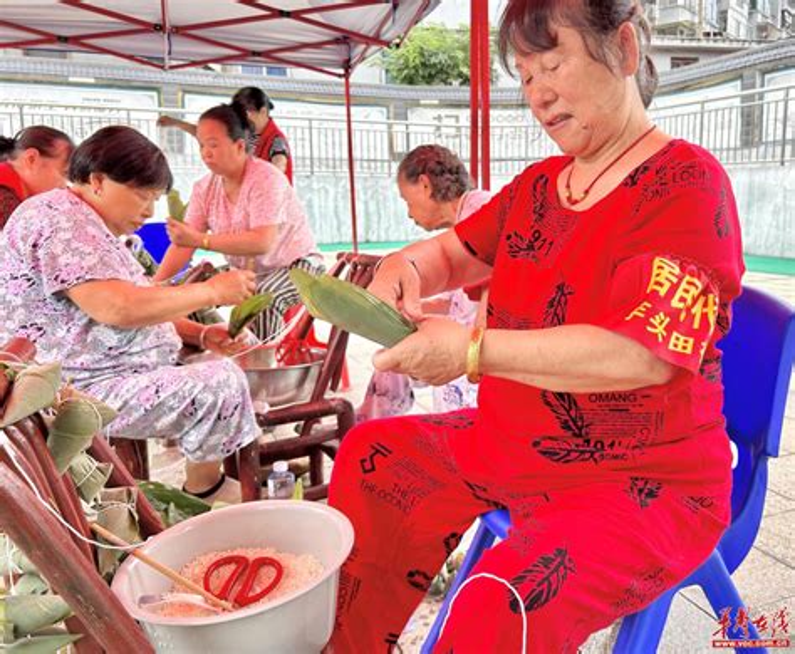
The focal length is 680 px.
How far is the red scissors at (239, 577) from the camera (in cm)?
88.3
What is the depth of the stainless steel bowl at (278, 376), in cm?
234.0
